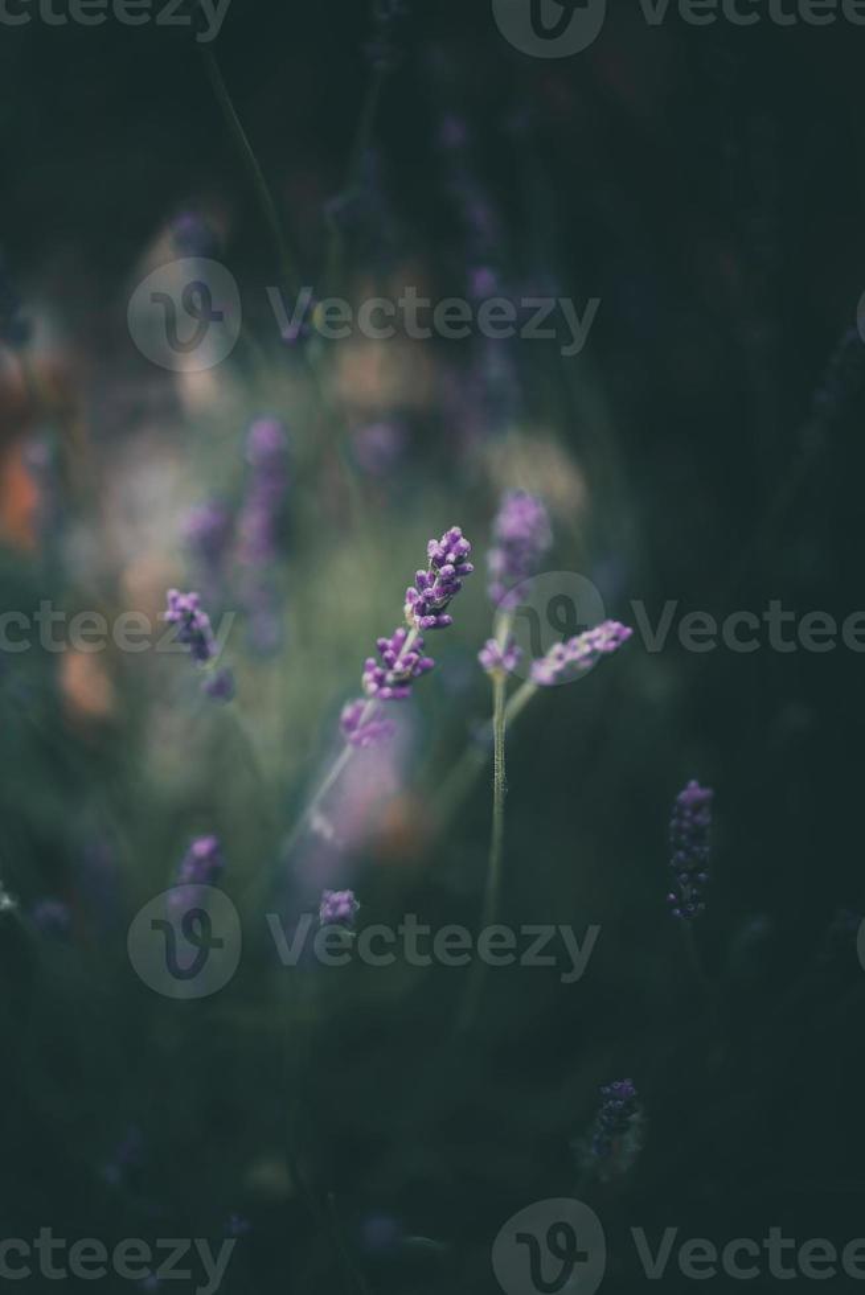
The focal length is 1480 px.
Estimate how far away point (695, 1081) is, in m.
0.313
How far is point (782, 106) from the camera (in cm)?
39.4
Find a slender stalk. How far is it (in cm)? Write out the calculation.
Pixel: (495, 830)
Edges: (467, 1028), (507, 616)
Size in the image = √((507 − 467)² + (1028 − 616)²) = 414 px
Real size ≈ 7.7 cm
Depth = focal length × real size / size in the image = 1480 × 7.7 / 414 = 27.5 cm
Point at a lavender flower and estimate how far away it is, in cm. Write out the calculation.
Pixel: (262, 529)
Edges: (259, 650), (267, 418)
Size in the image = √((267 − 259)² + (650 − 418)²) = 232 px
Real size ≈ 5.7 cm
Depth = focal length × real size / size in the image = 1480 × 5.7 / 232 = 36.4 cm
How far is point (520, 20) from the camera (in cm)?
39.7
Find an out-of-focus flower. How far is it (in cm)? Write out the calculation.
Pixel: (689, 850)
Edges: (685, 920), (693, 781)
Size in the image = √((693 − 685)² + (920 − 781)²) = 139 px
Real size ≈ 2.4 cm
Depth = focal length × real size / size in the image = 1480 × 2.4 / 139 = 25.6 cm
